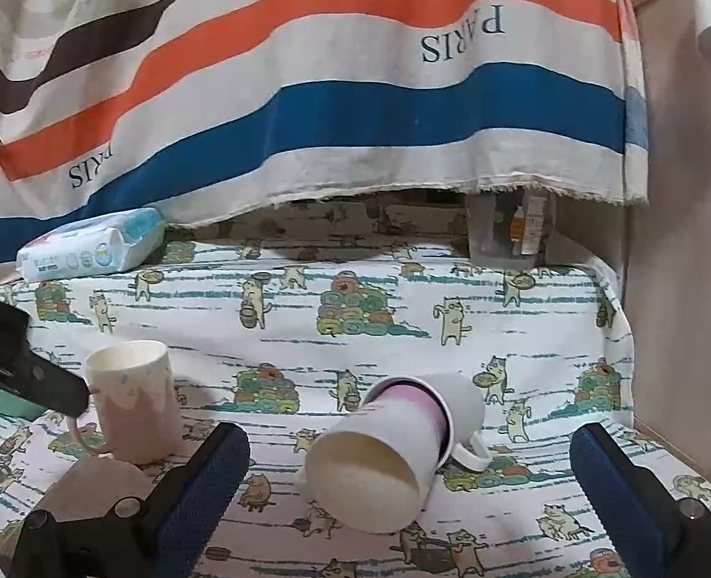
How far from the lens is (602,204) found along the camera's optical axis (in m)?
0.391

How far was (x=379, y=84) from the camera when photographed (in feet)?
1.103

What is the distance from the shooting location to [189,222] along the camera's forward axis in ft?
1.473

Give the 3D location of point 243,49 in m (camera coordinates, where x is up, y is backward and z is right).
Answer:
(0.262, -0.352, -0.131)

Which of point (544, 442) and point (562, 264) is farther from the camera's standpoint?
point (562, 264)

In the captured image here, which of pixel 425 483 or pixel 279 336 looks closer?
pixel 425 483

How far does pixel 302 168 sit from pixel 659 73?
1.259 feet

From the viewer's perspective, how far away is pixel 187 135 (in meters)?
0.394

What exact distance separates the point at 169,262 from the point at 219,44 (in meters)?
0.272

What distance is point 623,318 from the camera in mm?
345

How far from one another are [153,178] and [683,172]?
1.935ft

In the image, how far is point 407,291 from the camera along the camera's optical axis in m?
0.374

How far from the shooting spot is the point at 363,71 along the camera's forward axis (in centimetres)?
32.6

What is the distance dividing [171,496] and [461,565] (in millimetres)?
191

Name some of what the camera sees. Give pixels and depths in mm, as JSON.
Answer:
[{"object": "striped cloth", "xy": [349, 60], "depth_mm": 319}]

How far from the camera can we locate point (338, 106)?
324 mm

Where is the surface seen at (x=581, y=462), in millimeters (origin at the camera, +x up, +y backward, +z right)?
(-51, -90, 65)

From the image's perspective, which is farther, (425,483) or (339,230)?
(339,230)
